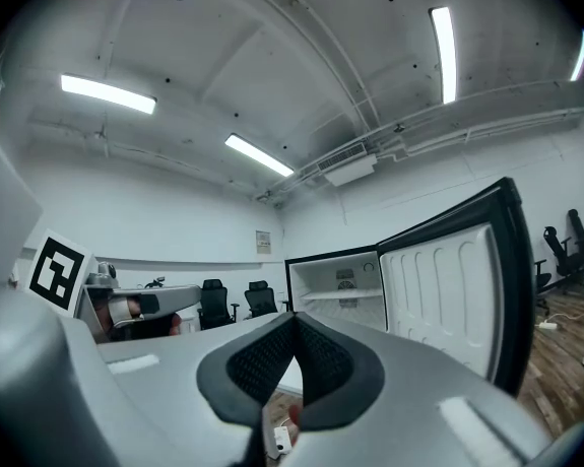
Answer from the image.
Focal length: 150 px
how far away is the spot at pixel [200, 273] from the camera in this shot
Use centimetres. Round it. Somewhere near 246cm.
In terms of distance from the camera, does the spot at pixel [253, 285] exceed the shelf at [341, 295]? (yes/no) yes
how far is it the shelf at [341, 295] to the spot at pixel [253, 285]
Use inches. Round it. They're about 84in apart.
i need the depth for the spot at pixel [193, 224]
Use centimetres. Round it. About 253cm.
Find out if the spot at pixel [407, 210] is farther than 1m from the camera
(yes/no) yes
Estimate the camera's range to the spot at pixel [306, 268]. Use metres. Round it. Estimated at 0.77m.
